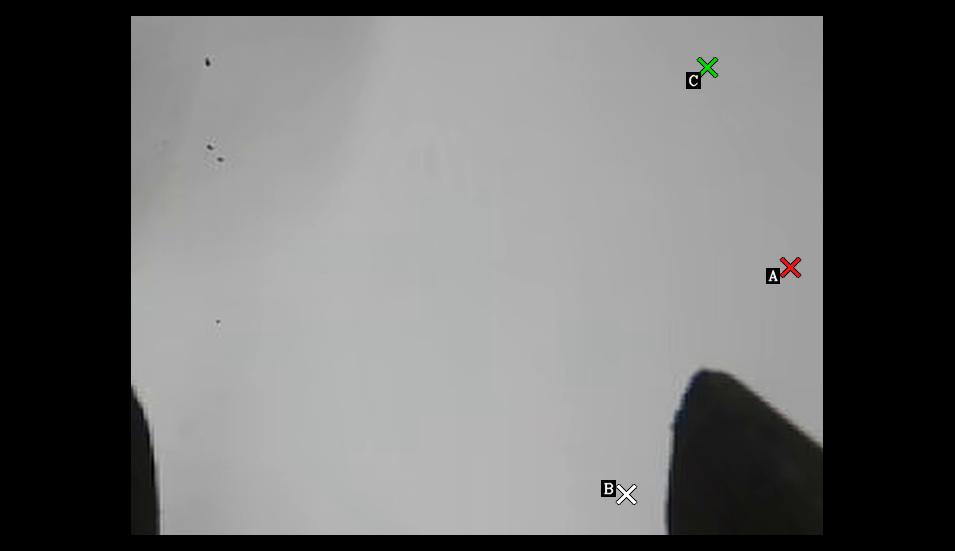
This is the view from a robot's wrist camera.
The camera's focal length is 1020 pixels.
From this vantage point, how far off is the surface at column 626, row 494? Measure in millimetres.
The image puts the surface at column 626, row 494 at a depth of 363 mm.

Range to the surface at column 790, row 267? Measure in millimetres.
Measured from the camera, the surface at column 790, row 267 is 420 mm away.

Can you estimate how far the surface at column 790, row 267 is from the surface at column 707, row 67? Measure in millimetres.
A string stretched from the surface at column 707, row 67 to the surface at column 790, row 267 would measure 117 mm.

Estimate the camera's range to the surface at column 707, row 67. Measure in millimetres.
Looking through the camera, the surface at column 707, row 67 is about 487 mm away.

